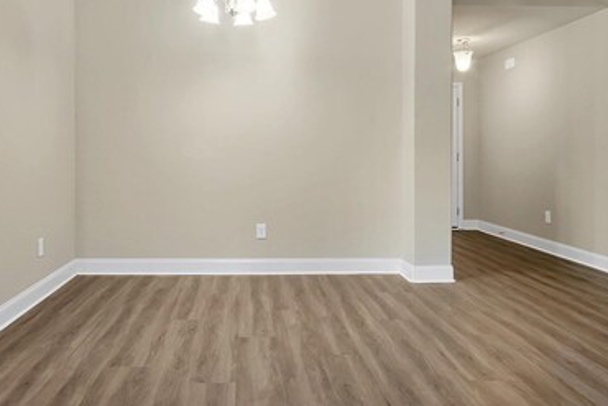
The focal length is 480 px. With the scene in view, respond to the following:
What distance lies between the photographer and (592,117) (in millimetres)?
4839

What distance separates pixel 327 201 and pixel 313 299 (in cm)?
106

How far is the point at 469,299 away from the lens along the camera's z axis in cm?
380

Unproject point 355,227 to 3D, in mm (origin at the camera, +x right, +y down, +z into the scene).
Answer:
(449, 206, 4482)

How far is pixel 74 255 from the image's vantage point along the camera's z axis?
4144 millimetres

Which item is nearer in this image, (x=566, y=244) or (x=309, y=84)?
(x=309, y=84)

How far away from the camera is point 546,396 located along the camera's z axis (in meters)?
2.37

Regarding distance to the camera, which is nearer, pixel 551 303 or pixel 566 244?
pixel 551 303

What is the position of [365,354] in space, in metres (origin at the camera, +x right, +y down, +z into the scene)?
(0.32, 0.81, 2.74)

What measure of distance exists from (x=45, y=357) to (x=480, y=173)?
6158mm

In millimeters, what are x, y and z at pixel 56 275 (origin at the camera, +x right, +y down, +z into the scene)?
(-2006, 579, 3726)

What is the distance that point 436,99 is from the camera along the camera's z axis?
4.13 metres

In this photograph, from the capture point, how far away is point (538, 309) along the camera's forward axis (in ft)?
11.9

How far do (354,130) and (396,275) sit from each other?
4.42 feet

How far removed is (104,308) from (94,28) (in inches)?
96.5

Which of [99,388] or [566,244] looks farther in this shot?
[566,244]

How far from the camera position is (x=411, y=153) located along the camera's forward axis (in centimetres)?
420

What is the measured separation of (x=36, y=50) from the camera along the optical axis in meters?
3.22

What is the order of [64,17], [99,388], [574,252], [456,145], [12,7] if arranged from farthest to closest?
[456,145] → [574,252] → [64,17] → [12,7] → [99,388]

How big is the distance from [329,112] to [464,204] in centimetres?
366

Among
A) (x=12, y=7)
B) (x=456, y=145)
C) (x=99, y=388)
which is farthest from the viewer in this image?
(x=456, y=145)

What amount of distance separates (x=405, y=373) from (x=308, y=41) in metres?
2.91

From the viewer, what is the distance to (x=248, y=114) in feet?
13.9
